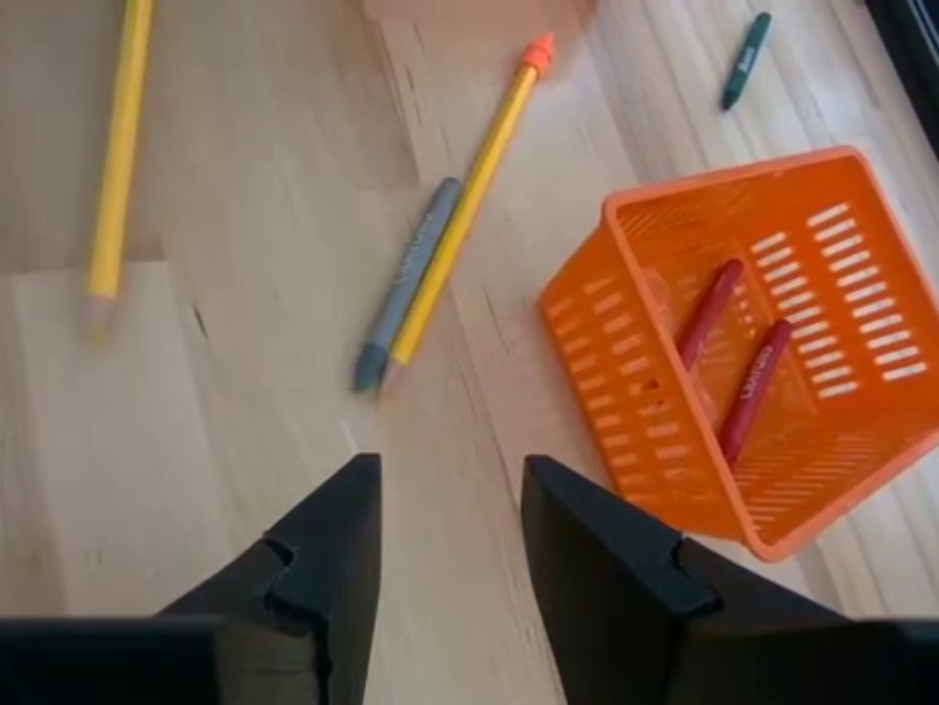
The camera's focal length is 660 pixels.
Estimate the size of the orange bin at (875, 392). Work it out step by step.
Real span ≈ 11.2 cm
Opposite edges: (672, 183), (836, 516)
Span in the image = √((836 − 672)² + (516 − 183)²) = 371 px
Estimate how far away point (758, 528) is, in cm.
19.4
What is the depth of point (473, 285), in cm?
23.4
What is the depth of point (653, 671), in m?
0.065
